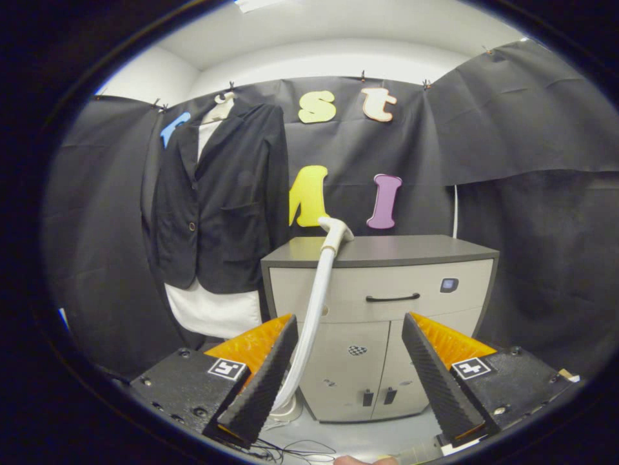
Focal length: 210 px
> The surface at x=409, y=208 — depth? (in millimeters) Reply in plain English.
From the lens, the surface at x=409, y=208 is about 932mm away.
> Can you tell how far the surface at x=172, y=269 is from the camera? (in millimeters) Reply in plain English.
The picture puts the surface at x=172, y=269 at a depth of 495mm.
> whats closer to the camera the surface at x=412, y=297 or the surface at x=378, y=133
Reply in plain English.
Looking at the surface at x=412, y=297 and the surface at x=378, y=133, what sits nearer the lens is the surface at x=412, y=297.
